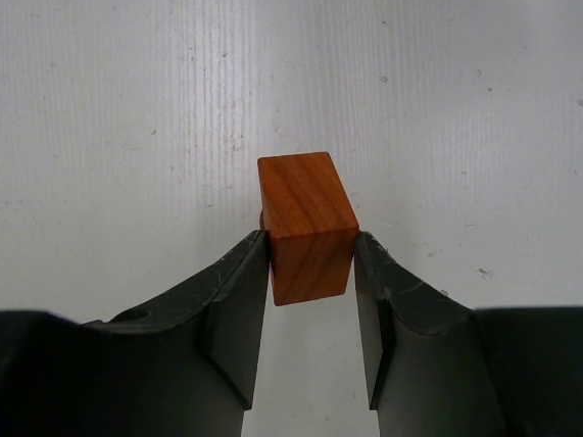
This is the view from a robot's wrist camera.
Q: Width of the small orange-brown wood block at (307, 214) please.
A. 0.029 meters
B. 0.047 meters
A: A.
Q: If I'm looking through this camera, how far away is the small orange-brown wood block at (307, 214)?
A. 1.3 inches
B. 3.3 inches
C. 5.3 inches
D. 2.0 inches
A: C.
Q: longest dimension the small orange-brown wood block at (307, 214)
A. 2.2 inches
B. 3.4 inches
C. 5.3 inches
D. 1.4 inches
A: A.
